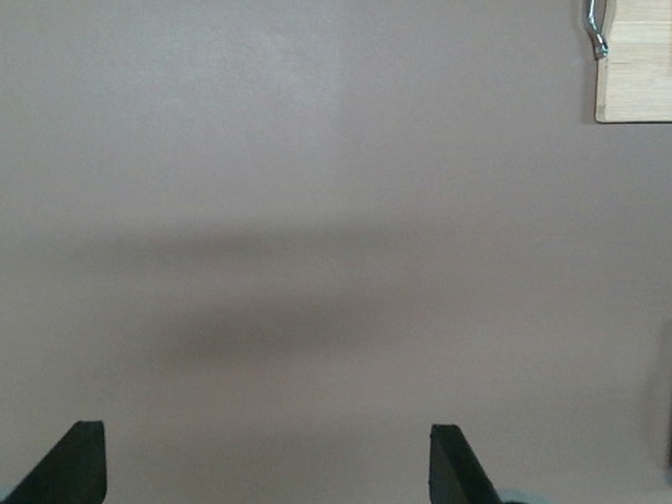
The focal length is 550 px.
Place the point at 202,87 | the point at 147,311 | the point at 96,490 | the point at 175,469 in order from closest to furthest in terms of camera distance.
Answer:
the point at 96,490, the point at 202,87, the point at 147,311, the point at 175,469

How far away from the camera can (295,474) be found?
568 mm

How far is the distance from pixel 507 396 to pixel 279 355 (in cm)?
24.2

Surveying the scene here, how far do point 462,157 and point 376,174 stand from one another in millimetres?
84

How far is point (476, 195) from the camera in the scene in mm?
536

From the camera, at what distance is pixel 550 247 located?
55.9 cm

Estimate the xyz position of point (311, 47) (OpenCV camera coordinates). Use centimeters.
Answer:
(-2.2, -18.2, 48.3)

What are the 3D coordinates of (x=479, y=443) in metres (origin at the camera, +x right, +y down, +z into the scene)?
(0.149, 0.199, 0.592)

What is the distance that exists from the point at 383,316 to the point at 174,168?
0.800 ft

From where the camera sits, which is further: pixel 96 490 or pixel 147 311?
pixel 147 311

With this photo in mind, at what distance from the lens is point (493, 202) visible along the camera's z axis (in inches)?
21.28

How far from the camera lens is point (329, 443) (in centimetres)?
56.7

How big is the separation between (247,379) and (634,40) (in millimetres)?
490

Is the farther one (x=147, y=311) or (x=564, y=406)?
(x=564, y=406)

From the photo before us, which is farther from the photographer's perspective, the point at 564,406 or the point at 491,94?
the point at 564,406

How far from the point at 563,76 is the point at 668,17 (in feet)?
0.364

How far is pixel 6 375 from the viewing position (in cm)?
50.2

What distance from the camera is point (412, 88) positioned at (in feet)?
1.657

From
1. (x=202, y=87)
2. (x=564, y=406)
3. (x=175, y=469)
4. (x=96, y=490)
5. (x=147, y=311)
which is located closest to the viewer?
(x=96, y=490)

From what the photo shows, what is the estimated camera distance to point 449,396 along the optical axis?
576mm

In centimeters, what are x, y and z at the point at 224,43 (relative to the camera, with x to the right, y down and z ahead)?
(-9.8, -18.3, 47.1)

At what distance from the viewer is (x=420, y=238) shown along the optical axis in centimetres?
53.7

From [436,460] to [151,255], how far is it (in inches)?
16.05
